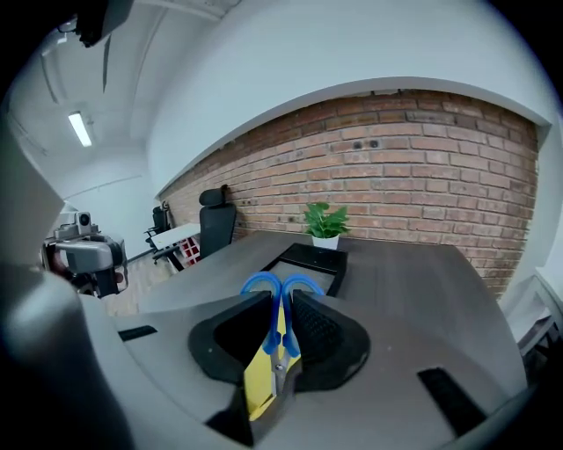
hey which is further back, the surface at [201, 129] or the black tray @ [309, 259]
surface at [201, 129]
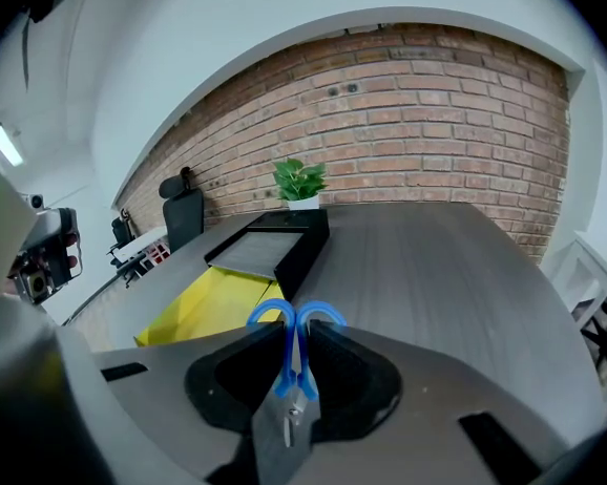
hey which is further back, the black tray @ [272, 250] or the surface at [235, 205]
surface at [235, 205]
